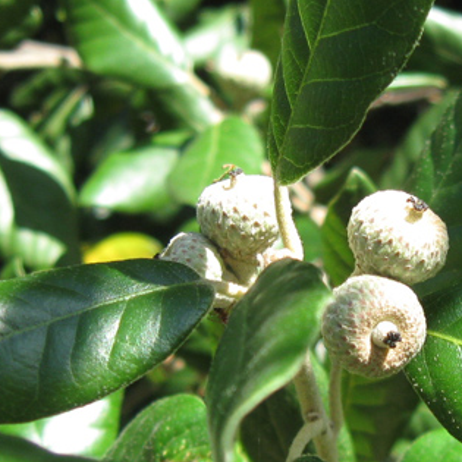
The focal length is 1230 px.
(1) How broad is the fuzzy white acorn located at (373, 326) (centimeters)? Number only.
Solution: 1.4
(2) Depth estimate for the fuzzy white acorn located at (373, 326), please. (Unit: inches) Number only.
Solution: 6.5
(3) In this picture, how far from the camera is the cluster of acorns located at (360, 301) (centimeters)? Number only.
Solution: 16.4
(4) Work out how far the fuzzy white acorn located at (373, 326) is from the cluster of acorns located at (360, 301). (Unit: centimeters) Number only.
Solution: 0.4
